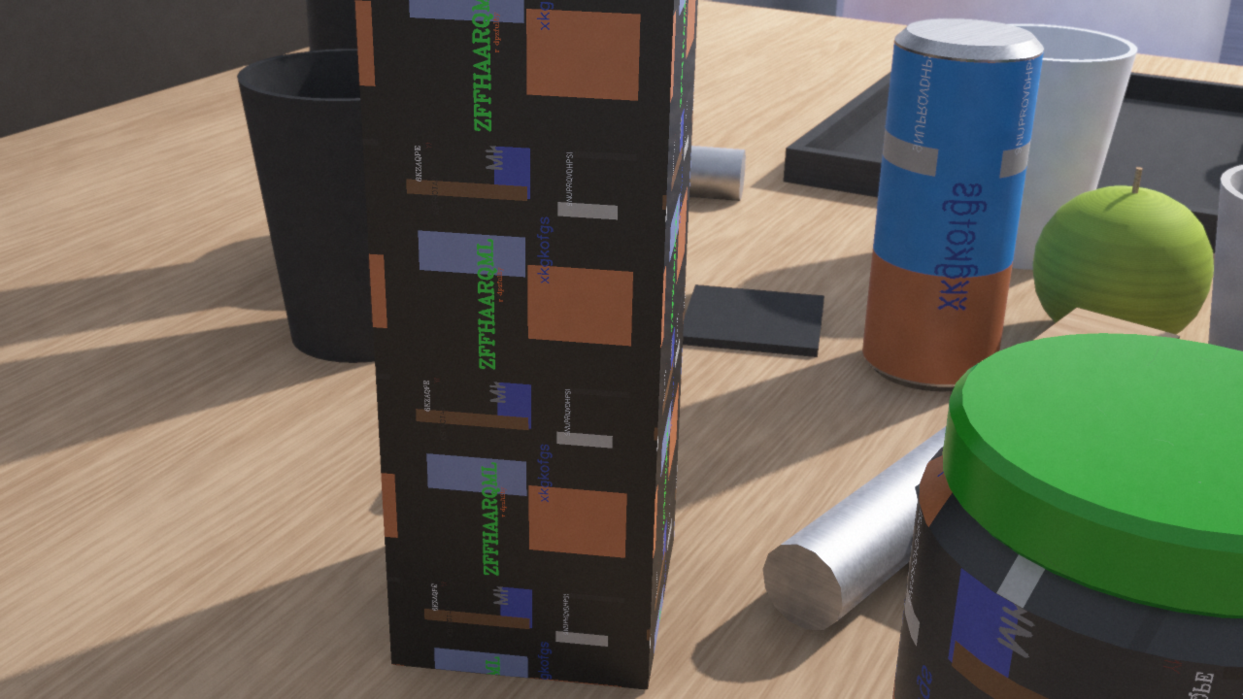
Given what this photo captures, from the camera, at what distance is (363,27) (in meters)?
0.317

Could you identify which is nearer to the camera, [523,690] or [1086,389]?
[1086,389]

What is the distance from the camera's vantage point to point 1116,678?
0.223 meters

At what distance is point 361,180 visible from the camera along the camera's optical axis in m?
0.524

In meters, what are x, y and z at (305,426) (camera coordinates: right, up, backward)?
(-0.114, -0.028, -0.514)

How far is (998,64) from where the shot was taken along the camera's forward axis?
495mm

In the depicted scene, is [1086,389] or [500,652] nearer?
[1086,389]

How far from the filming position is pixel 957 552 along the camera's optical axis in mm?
243

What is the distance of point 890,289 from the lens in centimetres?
54.2

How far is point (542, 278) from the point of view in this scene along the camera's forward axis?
33.6 cm

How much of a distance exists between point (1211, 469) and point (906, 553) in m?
0.195

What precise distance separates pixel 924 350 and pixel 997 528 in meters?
0.312

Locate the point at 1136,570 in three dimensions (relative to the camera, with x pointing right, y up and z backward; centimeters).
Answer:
(7.9, -3.4, -21.9)

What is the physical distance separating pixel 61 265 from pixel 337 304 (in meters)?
0.178

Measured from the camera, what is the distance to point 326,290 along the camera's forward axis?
547 millimetres

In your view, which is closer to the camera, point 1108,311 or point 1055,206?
point 1108,311

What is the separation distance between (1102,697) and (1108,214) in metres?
0.373

